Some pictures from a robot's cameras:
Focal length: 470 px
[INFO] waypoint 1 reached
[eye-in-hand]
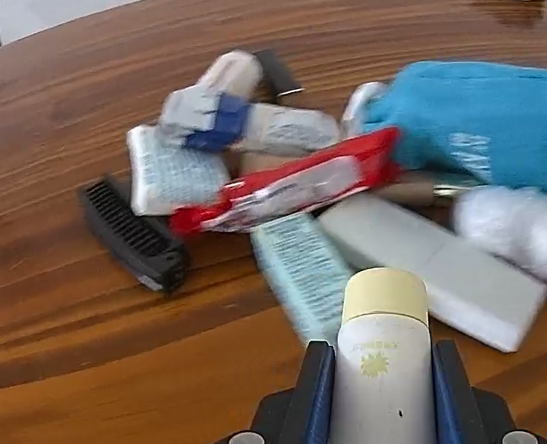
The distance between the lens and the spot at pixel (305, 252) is 19.3 centimeters.
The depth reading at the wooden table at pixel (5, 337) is 20.6 centimeters.
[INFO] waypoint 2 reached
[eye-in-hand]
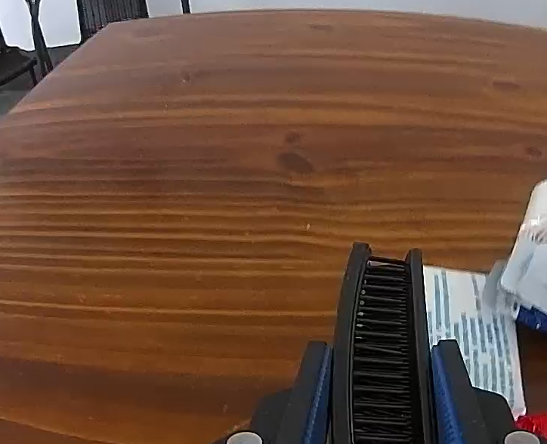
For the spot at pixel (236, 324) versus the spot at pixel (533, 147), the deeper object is the spot at pixel (533, 147).
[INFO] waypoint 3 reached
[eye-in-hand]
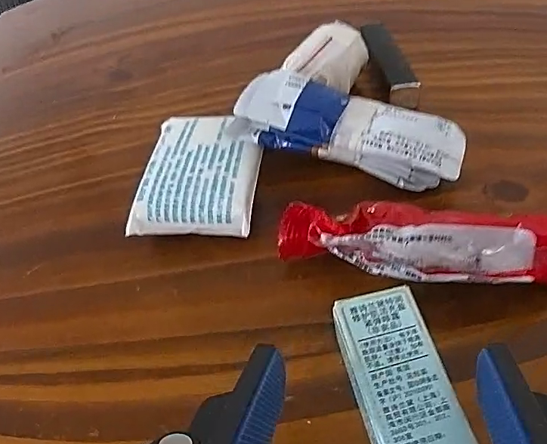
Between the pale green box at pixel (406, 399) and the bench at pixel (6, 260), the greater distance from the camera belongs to the bench.
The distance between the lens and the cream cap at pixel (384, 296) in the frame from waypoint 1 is 12.0 centimeters.
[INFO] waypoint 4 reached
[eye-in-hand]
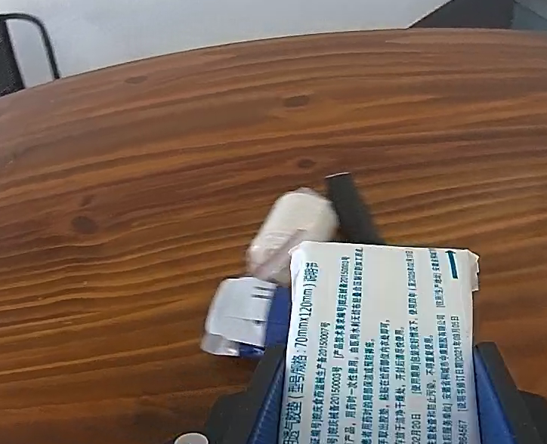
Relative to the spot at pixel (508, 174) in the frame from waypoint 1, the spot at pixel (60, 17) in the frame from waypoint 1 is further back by 140.5 centimeters.
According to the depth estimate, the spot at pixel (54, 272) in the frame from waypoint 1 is 23.5 centimeters from the camera.
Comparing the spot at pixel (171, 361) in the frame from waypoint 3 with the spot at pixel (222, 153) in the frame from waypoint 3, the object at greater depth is the spot at pixel (222, 153) in the frame from waypoint 3.
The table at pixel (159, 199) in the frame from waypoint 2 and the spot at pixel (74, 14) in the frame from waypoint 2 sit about 188.1 centimeters from each other.
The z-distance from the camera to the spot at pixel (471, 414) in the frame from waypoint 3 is 12.9 centimeters.
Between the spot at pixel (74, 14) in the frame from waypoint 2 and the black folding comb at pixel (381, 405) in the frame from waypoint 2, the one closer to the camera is the black folding comb at pixel (381, 405) in the frame from waypoint 2.
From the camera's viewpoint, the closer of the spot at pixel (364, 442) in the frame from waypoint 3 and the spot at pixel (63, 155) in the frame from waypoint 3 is the spot at pixel (364, 442) in the frame from waypoint 3.
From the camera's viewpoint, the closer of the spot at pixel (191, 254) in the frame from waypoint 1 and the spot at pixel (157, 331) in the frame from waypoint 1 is the spot at pixel (157, 331) in the frame from waypoint 1.
